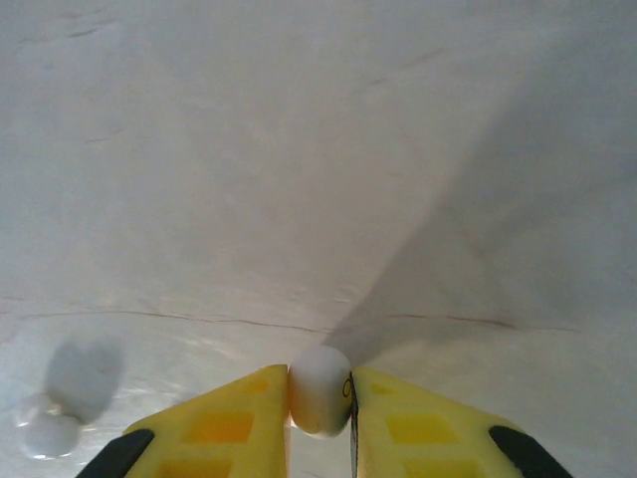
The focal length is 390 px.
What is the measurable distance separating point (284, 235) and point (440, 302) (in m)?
0.040

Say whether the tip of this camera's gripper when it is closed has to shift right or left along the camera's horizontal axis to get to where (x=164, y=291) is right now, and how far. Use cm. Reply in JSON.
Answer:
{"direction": "left", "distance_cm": 4.6}

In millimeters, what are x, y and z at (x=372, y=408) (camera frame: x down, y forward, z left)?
(30, 70, -11)

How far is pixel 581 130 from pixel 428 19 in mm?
35

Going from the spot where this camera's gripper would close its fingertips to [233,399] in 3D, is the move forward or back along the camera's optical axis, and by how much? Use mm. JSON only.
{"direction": "back", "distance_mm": 19}

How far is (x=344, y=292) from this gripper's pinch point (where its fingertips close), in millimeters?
23

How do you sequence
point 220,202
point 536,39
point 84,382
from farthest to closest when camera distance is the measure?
point 84,382 → point 220,202 → point 536,39

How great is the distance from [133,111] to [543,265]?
105 millimetres

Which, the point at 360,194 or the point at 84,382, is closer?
the point at 360,194

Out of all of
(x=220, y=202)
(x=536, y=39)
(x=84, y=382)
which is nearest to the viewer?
(x=536, y=39)

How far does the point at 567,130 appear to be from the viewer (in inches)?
2.81

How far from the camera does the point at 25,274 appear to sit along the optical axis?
0.138 m

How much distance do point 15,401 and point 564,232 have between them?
0.678ft

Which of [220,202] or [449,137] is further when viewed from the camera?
[220,202]

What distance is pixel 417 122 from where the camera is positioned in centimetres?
8.0

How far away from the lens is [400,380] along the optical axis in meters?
0.081

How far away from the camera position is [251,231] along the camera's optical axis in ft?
0.330

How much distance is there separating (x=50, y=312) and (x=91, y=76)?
3.34 inches

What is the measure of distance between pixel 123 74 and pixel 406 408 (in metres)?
0.104

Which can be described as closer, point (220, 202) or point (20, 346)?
point (220, 202)

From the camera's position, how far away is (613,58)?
0.218 ft

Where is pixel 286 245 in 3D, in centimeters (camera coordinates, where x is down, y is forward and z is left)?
(0.1, 9.8, 0.7)

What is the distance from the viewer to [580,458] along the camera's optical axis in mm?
87

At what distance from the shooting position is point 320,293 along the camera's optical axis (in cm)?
9.8

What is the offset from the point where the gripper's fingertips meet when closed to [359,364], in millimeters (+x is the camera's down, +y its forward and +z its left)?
(-3, 7, -10)

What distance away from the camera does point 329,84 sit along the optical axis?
0.084 meters

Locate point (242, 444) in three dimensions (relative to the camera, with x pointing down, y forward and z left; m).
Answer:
(0.032, 0.060, 0.011)
